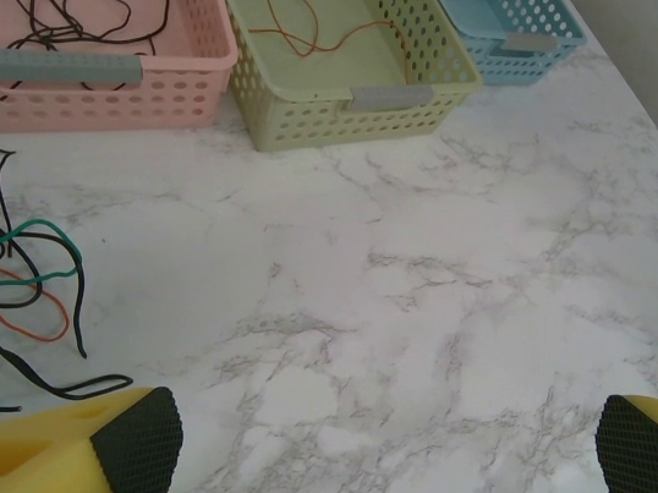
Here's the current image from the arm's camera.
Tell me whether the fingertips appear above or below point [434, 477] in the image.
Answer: Above.
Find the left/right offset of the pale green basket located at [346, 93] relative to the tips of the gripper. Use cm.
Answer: Left by 3.6 cm.
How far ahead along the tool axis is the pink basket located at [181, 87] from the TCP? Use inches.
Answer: 11.1 in.
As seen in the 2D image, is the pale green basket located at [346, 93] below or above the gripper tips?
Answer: Above.
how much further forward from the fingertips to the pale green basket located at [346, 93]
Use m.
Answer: 0.311 m.
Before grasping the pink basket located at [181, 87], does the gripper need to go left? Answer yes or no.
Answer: Yes.
